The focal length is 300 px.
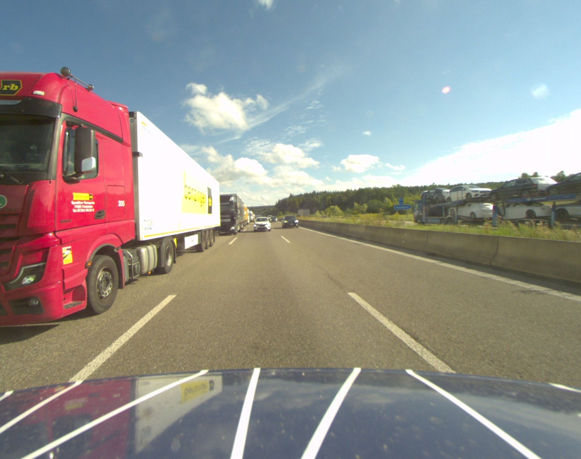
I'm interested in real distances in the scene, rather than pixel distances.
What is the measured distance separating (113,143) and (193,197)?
627 centimetres

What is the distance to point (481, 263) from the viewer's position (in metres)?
9.59

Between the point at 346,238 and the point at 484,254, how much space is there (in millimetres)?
11027

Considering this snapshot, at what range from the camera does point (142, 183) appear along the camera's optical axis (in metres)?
6.33

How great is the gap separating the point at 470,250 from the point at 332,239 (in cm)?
1026

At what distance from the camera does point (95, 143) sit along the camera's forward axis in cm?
455

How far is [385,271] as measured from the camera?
9016 mm

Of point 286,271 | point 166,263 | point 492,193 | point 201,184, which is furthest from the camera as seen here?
point 492,193

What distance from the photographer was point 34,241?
3.34 m

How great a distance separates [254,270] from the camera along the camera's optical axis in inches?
365

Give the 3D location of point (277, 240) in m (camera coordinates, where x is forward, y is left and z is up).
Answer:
(20.89, 1.05, -0.73)

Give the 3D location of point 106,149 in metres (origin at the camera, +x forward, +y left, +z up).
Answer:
(4.85, 3.26, 1.41)

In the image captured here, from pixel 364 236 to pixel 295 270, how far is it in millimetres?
10915

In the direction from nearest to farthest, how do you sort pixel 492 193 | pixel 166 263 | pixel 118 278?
pixel 118 278, pixel 166 263, pixel 492 193

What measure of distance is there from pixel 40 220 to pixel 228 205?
25222 millimetres

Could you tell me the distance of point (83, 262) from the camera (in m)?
4.15

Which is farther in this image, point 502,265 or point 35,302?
point 502,265

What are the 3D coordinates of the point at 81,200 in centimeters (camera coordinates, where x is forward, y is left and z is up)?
(411, 315, 43)

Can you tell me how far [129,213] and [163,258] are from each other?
2.40m

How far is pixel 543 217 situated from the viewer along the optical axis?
21.2 m

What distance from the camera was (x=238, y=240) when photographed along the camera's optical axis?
21.2 meters

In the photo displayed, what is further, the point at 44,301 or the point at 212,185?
the point at 212,185

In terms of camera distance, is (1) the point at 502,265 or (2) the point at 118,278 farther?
(1) the point at 502,265
